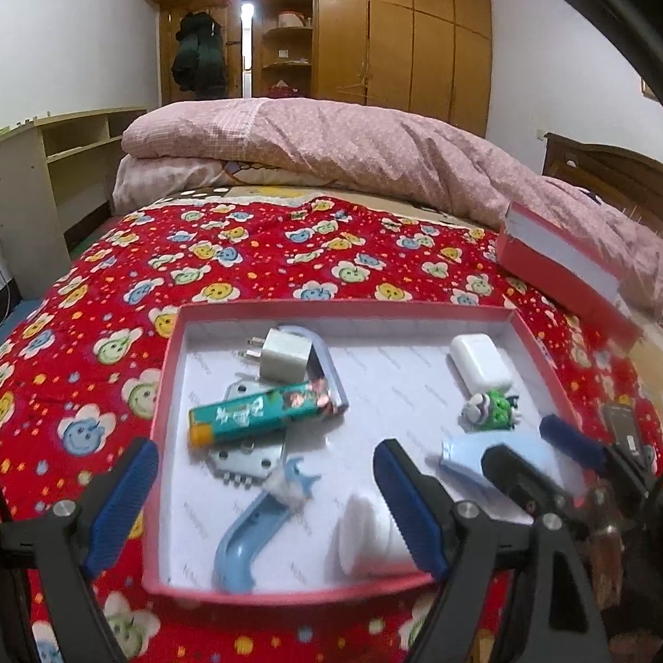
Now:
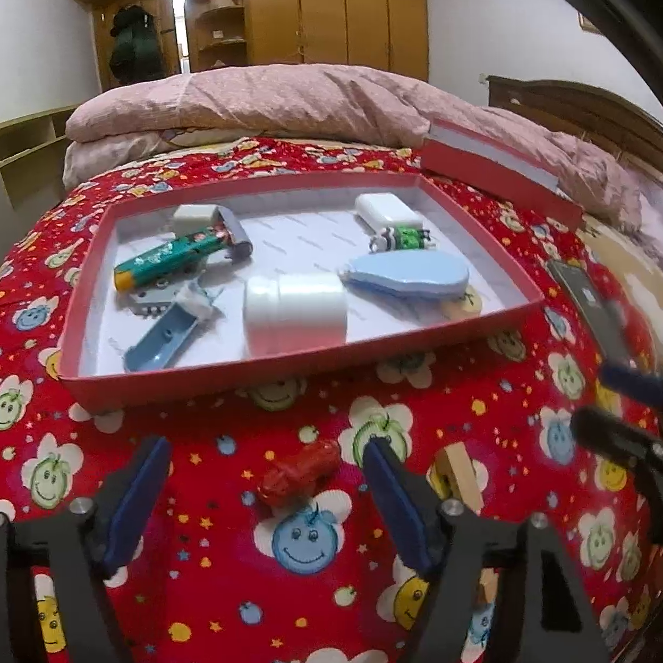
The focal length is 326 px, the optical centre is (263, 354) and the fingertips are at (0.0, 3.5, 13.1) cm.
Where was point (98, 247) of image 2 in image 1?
[169, 370]
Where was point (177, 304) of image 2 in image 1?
[270, 494]
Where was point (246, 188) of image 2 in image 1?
[341, 311]
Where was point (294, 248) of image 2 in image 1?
[387, 404]
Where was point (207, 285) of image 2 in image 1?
[295, 447]
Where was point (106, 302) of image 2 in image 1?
[176, 443]
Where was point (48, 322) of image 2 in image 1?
[103, 449]
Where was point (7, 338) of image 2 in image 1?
[52, 454]
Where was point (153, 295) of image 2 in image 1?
[236, 460]
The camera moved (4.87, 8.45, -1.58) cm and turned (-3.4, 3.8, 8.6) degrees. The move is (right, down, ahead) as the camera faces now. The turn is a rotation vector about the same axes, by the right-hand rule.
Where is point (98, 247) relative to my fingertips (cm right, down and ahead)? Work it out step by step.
In image 1: (169, 370)
Lens distortion: too large to triangulate
Estimated depth ≈ 19.5 cm
Right of the camera ≈ -11.4 cm
Down from the camera ≈ -7.4 cm
From the fingertips = (right, down, depth) − fingertips = (-11.4, -7.4, 19.5) − (0.0, 3.5, 13.1) = (-11.4, -10.9, 6.4) cm
Between the fingers? no
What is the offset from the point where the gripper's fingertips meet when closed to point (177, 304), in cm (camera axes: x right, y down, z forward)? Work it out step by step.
In image 1: (270, 494)
Lens distortion: small
Without the rotation = (270, 494) rotated by (3.4, -3.8, -8.6) degrees = (267, 471)
Shift in y = 471 − 304 = 167 px
Pixels from centre = 471 − 354 = 117 px
Depth = (focal length × move down − pixels from centre × move ahead) ÷ shift = (326 × 8.45 − 117 × (-1.58)) ÷ 167 = (2754.7 − (-184.86)) ÷ 167 = 2939.56 ÷ 167 = 17.6 cm
Right of the camera ≈ -4.8 cm
Down from the camera ≈ -2.8 cm
From the fingertips = (right, down, depth) − fingertips = (-4.8, -2.8, 17.6) − (0.0, 3.5, 13.1) = (-4.8, -6.3, 4.5) cm
Between the fingers? no
